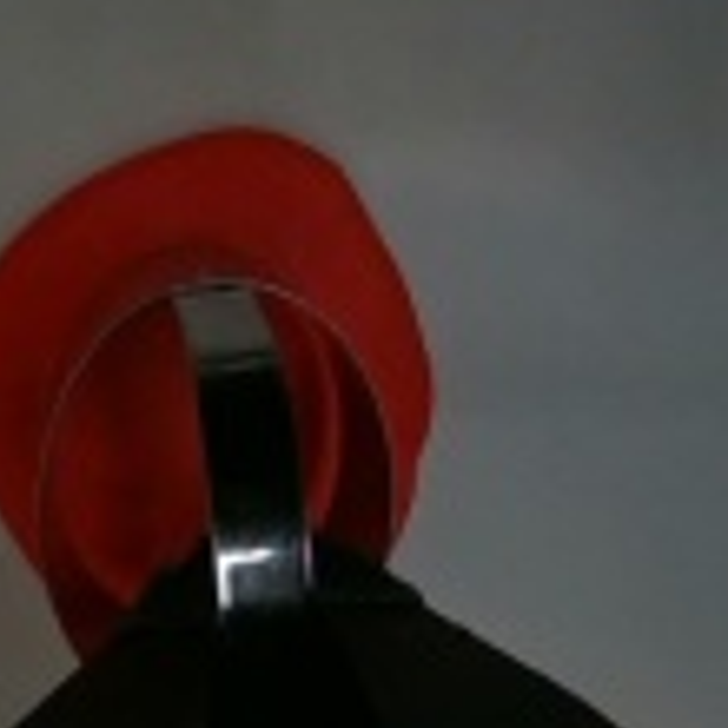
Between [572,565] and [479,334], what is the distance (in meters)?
0.04

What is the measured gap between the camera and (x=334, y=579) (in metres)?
0.12

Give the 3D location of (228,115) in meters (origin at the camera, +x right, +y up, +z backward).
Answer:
(-0.027, 0.037, -0.208)

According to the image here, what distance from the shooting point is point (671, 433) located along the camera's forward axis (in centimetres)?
23.9

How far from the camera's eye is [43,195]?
0.662ft

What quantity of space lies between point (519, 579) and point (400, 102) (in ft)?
0.27

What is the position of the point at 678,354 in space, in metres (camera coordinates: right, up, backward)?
(0.067, 0.001, -0.238)

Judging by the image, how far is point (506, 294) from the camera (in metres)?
0.23

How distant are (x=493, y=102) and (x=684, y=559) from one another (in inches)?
3.45

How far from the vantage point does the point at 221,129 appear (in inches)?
8.19

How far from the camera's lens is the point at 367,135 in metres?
0.22

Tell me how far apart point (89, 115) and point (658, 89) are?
4.64 inches

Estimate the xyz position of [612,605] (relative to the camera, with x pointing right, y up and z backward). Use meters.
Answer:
(0.054, -0.040, -0.239)

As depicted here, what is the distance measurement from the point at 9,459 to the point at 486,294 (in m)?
0.10

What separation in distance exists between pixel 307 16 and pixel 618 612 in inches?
4.67

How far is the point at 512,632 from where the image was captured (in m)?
0.23

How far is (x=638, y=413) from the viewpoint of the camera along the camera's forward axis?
0.24 metres

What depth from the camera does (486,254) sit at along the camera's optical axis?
225 millimetres
